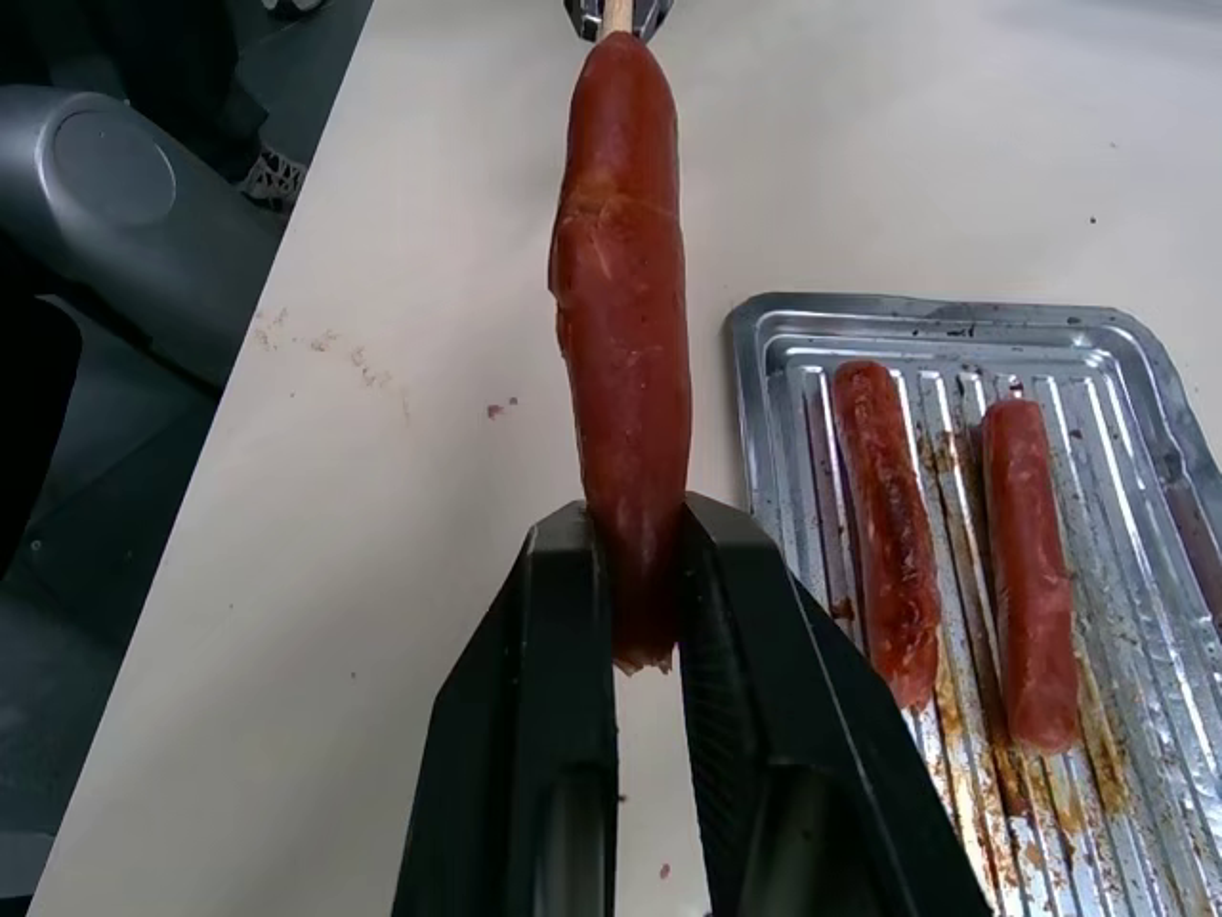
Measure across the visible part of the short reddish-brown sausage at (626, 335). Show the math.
True size ≈ 1.6 cm
Opposite edges: (559, 339), (687, 332)
Size in the image = √((687 − 559)² + (339 − 332)²) = 128 px
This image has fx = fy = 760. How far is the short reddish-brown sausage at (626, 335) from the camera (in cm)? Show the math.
Depth = focal length × true size ÷ size in the image = 760 × 1.6 ÷ 128 = 9.5 cm
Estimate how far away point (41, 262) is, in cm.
36.0
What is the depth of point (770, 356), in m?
0.226
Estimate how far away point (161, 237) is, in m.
0.360
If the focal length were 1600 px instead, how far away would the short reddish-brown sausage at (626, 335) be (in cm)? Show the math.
Depth = focal length × true size ÷ size in the image = 1600 × 1.6 ÷ 128 = 20.0 cm
